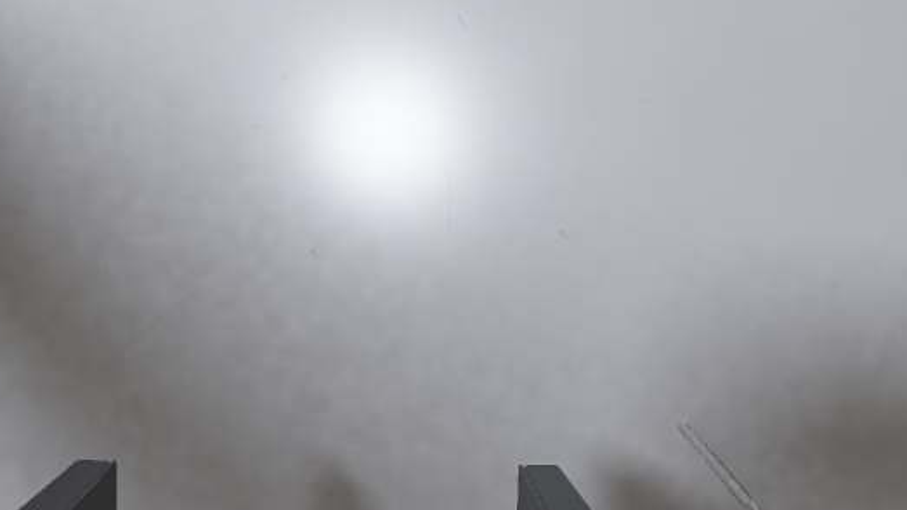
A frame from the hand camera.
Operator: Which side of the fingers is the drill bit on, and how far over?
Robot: Right 10.5 centimeters.
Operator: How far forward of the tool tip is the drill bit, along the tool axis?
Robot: 5.3 centimeters.
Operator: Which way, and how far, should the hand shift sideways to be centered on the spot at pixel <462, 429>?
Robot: Right 3.7 centimeters.
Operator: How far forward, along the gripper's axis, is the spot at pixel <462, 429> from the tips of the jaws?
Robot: 7.3 centimeters.
